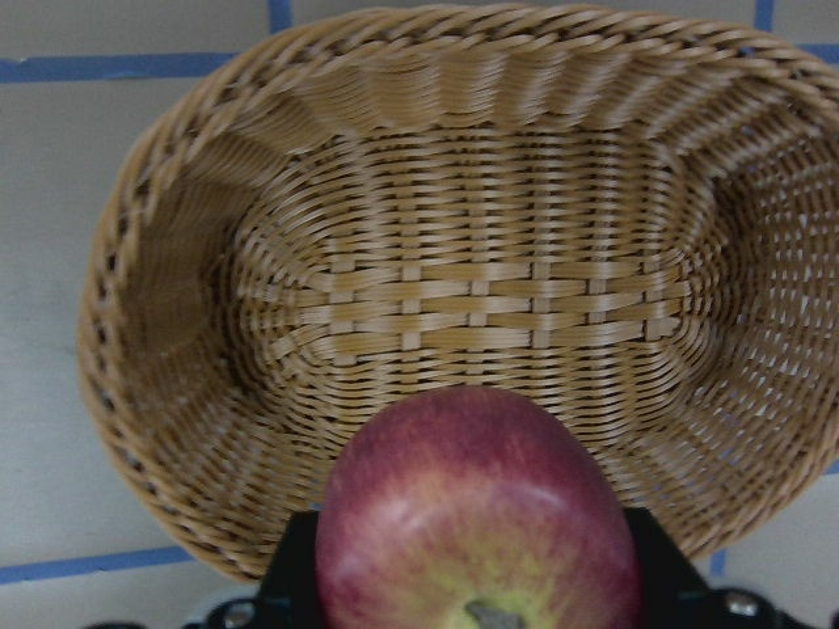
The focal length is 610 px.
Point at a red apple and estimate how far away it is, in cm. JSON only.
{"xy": [469, 516], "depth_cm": 13.0}
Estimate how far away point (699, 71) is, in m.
0.247
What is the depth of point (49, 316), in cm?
27.8
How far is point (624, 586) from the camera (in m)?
0.127
